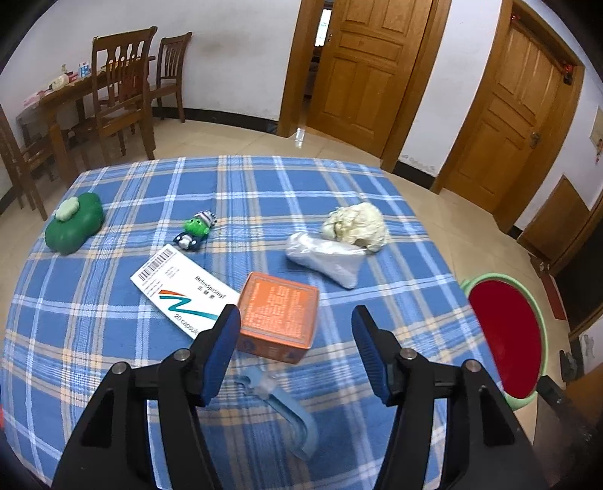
Which would the camera see as farther away: pixel (336, 149) or pixel (153, 309)? Tell me briefly.
It would be pixel (336, 149).

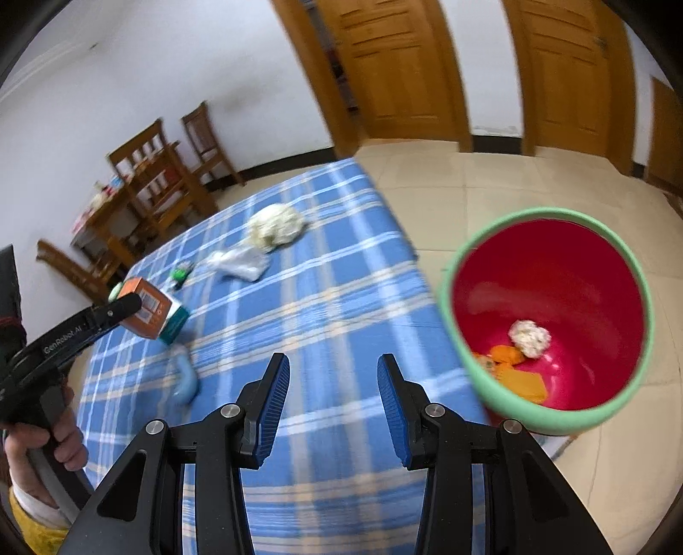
Which would the camera see as farther away: pixel (194, 191) or pixel (397, 235)? Tell me briefly.
It would be pixel (194, 191).

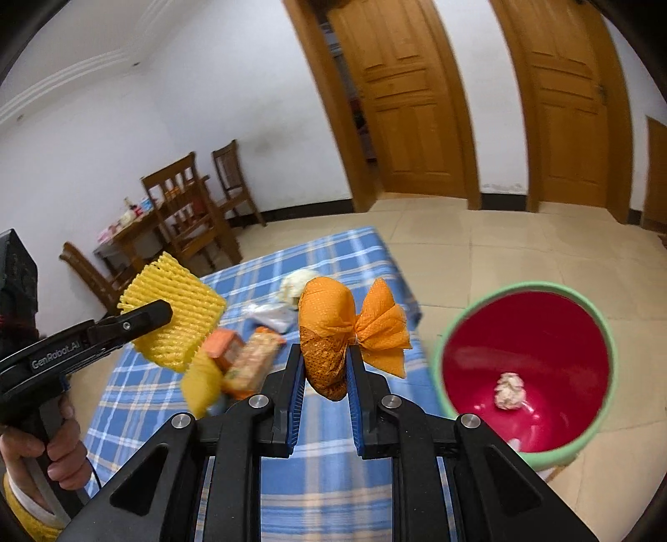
Which would the camera see as farther away: pixel (414, 258) or pixel (304, 155)? Tell me briefly.
It would be pixel (304, 155).

